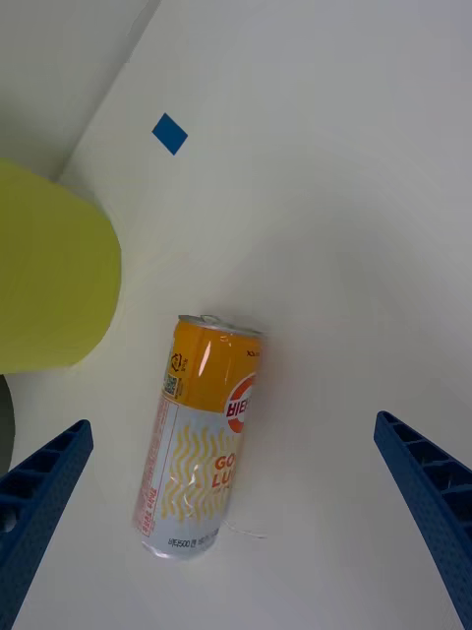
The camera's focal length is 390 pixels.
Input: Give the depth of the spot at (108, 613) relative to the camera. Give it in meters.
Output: Around 0.291 m
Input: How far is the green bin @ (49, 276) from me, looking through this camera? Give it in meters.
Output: Around 0.266 m
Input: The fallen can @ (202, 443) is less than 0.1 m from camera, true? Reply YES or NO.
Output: NO
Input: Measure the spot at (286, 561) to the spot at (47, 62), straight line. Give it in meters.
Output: Around 0.414 m
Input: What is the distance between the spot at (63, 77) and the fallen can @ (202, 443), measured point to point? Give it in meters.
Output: Around 0.334 m
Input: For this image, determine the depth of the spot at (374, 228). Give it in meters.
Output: Around 0.216 m
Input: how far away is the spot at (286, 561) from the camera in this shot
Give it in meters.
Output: Around 0.222 m
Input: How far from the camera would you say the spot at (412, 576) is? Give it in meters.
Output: Around 0.188 m
